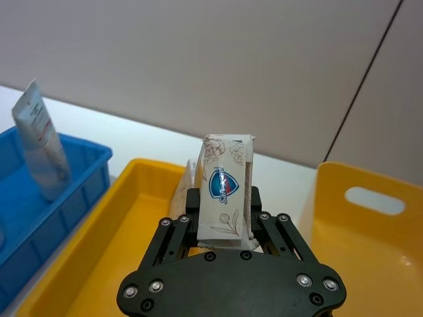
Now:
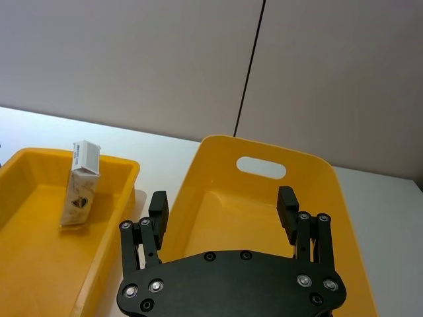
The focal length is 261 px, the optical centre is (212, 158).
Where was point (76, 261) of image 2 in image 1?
hidden
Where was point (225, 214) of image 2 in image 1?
[327, 247]
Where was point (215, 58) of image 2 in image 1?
[326, 78]
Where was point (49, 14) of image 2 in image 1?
[163, 28]
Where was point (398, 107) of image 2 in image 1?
out of view
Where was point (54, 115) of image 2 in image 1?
[146, 123]
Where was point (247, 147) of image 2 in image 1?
[364, 178]
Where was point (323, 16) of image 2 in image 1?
out of view
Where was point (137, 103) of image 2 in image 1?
[231, 117]
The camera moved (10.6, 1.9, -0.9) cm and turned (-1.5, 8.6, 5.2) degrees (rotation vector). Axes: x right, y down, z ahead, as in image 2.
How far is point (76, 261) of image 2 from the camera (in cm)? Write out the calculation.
In image 1: hidden, so can't triangulate
Depth: about 33.8 cm
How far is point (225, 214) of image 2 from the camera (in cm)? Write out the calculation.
In image 1: (327, 247)
Lens distortion: small
Without the rotation = (327, 247) rotated by (1.5, -8.6, -5.2) degrees = (289, 227)
Parallax in x = 289 - 225 = 64 px
Pixels from centre = 289 - 212 = 77 px
Depth = (focal length * move right - pixels from centre * move ahead) / parallax = (261 * 10.6 - 77 * (-0.9)) / 64 = (2766.6 - (-69.3)) / 64 = 2835.9 / 64 = 44.3 cm
